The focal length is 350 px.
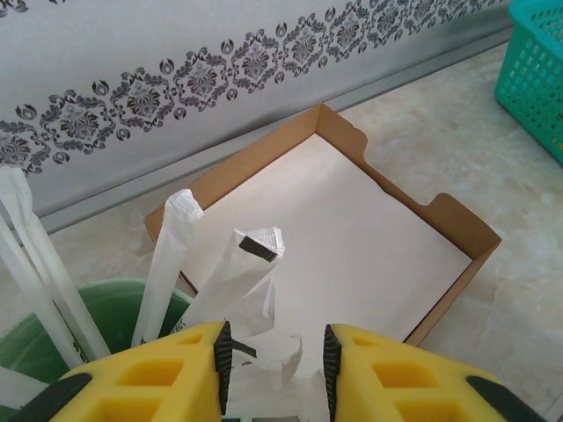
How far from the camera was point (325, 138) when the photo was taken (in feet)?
1.219

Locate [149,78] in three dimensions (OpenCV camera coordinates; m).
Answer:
(-0.113, -0.121, 0.308)

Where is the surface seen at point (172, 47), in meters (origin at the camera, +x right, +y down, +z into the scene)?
(-0.089, -0.144, 0.298)

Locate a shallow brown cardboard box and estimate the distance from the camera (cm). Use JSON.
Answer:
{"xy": [325, 229], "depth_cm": 32.2}

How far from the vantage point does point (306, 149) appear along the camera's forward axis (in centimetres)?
36.8

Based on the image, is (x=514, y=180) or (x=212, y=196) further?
(x=514, y=180)

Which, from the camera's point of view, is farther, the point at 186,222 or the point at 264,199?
the point at 264,199

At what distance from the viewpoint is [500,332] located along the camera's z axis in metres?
0.295

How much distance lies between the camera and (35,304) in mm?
129

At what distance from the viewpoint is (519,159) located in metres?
0.395

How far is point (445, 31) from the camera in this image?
1.595 feet

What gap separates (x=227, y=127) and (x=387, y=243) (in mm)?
224

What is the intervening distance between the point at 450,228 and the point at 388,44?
0.267 meters

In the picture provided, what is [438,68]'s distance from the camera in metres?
0.486

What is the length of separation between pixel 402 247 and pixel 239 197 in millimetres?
159

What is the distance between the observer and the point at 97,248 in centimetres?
32.4

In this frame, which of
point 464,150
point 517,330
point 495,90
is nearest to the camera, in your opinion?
point 517,330

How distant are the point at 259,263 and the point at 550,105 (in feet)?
1.407
